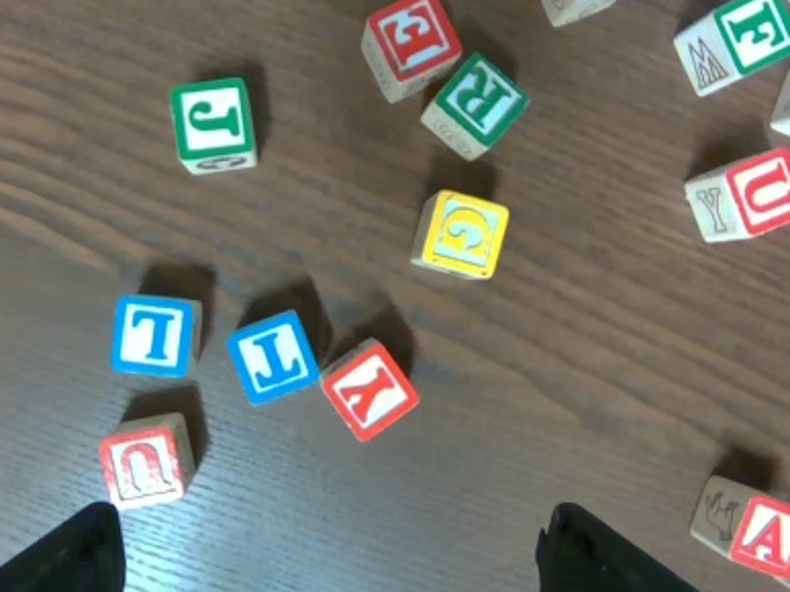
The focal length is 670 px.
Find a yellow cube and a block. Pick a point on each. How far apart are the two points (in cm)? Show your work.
Yellow cube: at (466, 223), depth ≈ 26.7 cm
Block: at (411, 45), depth ≈ 26.4 cm
Offset in the image plane ≈ 7.4 cm
Depth offset = 26.7 − 26.4 = 0.3 cm
Distance = √(offset in the image plane² + depth offset²) = √(7.4² + 0.3²) = 7.4 cm
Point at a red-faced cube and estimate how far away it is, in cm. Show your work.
Pixel: (370, 390)
Edge pixels: (346, 357), (393, 424)
Apparent size = √((393 − 346)² + (424 − 357)²) = 82 px
True size ≈ 3.3 cm
Depth = focal length × true size / apparent size = 670 × 3.3 / 82 = 27.0 cm
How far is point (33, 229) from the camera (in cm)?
29.0
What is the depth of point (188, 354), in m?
0.266
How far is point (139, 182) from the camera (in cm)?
29.2
